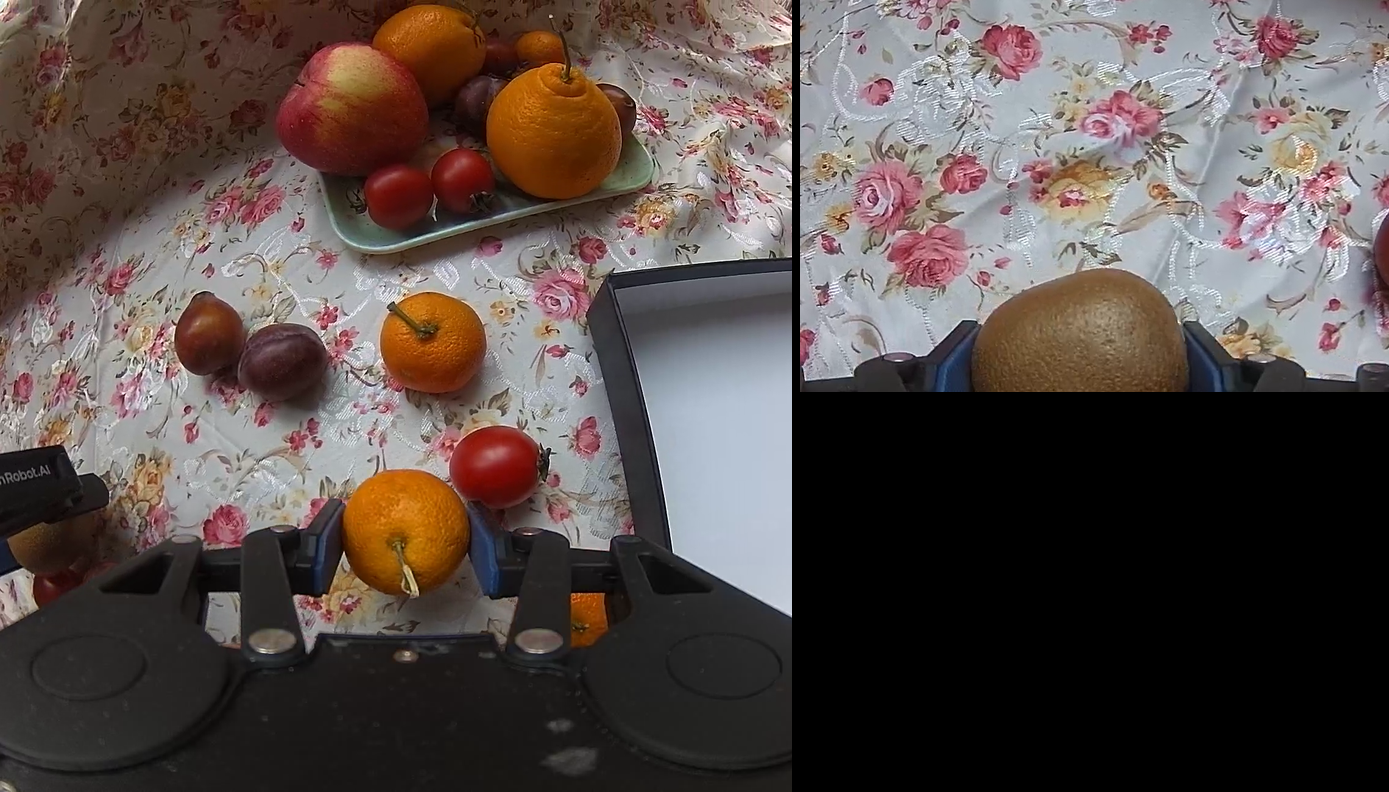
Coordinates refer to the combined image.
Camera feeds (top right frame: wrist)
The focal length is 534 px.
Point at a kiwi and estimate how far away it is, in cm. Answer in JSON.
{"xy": [1078, 364], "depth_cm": 11.7}
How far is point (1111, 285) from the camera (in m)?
0.127
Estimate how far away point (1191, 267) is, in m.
0.184
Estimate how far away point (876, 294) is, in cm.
18.2
